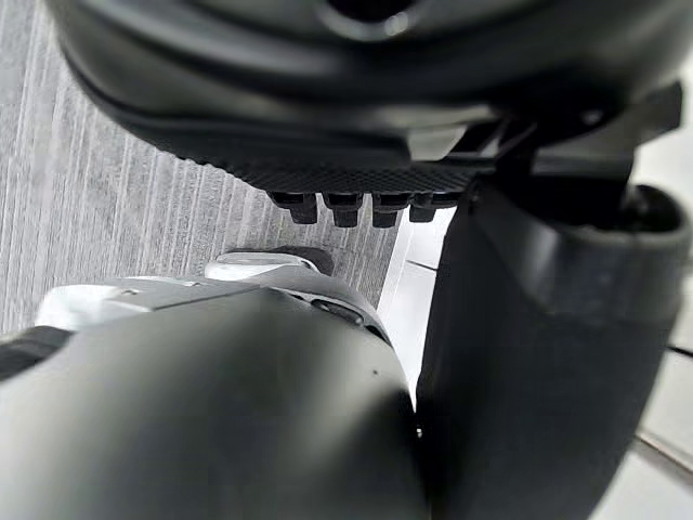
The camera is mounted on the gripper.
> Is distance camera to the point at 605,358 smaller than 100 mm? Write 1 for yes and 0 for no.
1
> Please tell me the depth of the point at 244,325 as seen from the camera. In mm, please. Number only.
76
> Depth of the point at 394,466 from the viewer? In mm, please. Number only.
64
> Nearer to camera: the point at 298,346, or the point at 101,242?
point at 298,346
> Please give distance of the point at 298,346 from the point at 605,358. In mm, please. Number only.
59
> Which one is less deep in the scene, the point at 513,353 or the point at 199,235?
point at 513,353
